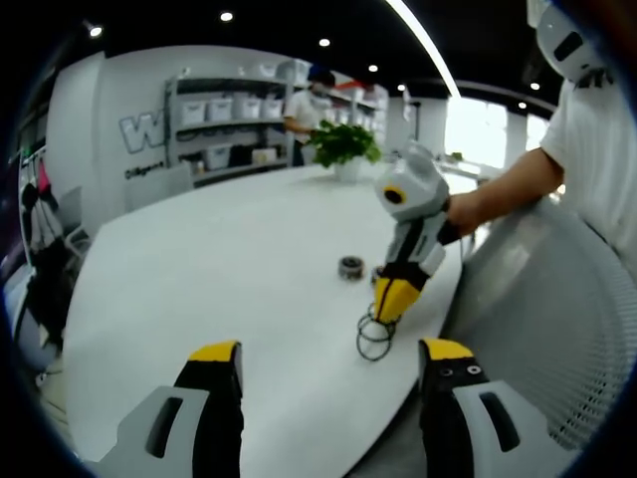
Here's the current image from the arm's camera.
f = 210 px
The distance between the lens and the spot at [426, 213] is 22cm.
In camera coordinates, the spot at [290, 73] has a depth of 202cm.
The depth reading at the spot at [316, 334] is 23cm.
